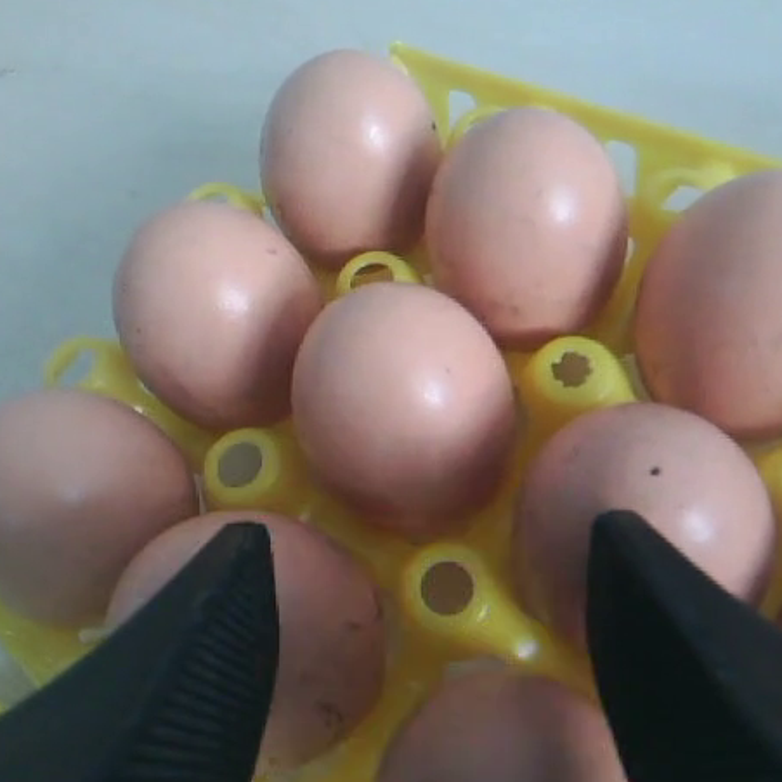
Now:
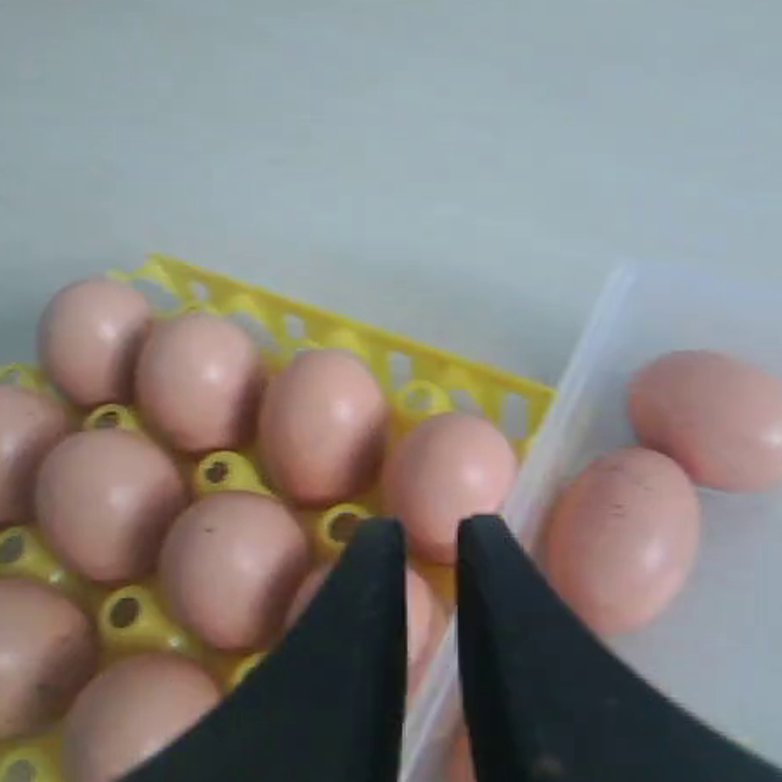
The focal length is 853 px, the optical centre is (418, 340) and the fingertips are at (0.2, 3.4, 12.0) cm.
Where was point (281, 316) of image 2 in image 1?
[603, 140]
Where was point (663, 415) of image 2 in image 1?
out of view
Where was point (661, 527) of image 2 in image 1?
out of view
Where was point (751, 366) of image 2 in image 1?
out of view
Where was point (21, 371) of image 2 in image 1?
[231, 196]
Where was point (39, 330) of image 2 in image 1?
[267, 128]
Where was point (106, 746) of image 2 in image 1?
out of view
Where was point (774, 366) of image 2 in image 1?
out of view
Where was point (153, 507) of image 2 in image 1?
[484, 418]
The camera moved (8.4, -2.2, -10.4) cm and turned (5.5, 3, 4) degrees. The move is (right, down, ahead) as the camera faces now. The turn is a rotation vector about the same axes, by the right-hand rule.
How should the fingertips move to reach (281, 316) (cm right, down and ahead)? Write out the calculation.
Match in image 1: (603, 140)
Lens distortion: small
With the camera's turn undone = (603, 140) rotated by (-5.5, -3, -4) degrees = (543, 216)
Shift in x = 543 - 281 = 262 px
Pixels from centre = 543 - 418 = 125 px
Depth = (focal length * move right - pixels from centre * move ahead) / shift = (853 * 8.4 - 125 * (-10.4)) / 262 = (7165.2 - (-1300)) / 262 = 8465.2 / 262 = 32.3 cm
Right of the camera = (x - centre x) * depth / focal length = (281 - 418) * 32.3 / 853 = -5.2 cm
Down from the camera = (y - centre y) * depth / focal length = (316 - 340) * 32.3 / 853 = -0.9 cm
From the fingertips = (right, down, depth) - fingertips = (-5.2, -0.9, 32.3) - (0.2, 3.4, 12.0) = (-5.4, -4.3, 20.3) cm
Would the fingertips close on that exact spot? no
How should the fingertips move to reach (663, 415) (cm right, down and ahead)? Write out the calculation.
Match in image 1: out of view, so can't triangulate
Depth by eye ≈ 27.2 cm
Right of the camera = (x - centre x) * depth / focal length = (663 - 418) * 27.2 / 853 = 7.8 cm
Down from the camera = (y - centre y) * depth / focal length = (415 - 340) * 27.2 / 853 = 2.4 cm
From the fingertips = (right, down, depth) - fingertips = (7.8, 2.4, 27.2) - (0.2, 3.4, 12.0) = (7.6, -1.0, 15.2) cm
Would the fingertips close on that exact spot? no
